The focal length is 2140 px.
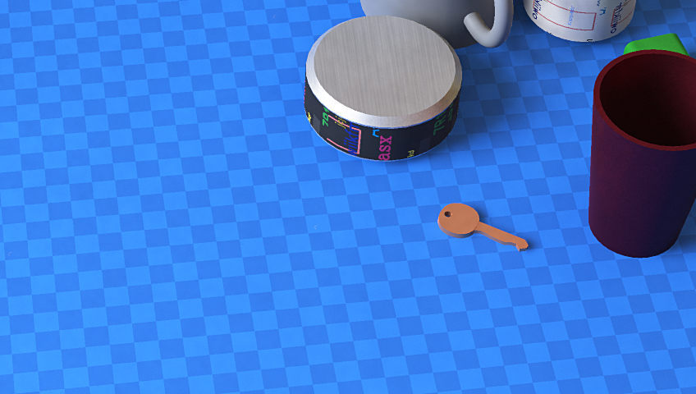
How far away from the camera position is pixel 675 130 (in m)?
1.118

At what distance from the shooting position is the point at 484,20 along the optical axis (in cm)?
121.4

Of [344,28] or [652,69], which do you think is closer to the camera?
[652,69]

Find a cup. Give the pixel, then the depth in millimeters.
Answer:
[633,170], 1066 millimeters

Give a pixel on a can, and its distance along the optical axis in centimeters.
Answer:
(382,88), 114.8 centimeters

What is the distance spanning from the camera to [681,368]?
1078 millimetres

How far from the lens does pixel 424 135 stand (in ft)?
3.768

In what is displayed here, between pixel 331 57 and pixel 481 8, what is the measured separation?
99 millimetres

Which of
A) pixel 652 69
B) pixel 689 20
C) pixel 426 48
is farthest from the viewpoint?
pixel 689 20

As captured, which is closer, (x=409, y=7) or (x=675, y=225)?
(x=675, y=225)

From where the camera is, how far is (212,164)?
1152 millimetres

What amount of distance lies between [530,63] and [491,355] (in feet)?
0.690

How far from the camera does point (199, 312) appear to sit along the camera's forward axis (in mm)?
1086

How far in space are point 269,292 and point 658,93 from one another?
22.6 centimetres

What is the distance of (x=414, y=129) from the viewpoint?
3.740 ft

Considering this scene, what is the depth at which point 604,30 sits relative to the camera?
1217mm

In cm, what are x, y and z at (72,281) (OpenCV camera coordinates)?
(-14.1, 4.3, 109.5)

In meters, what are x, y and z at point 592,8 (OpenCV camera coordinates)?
(0.137, -0.106, 1.201)

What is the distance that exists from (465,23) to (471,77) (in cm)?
3.1
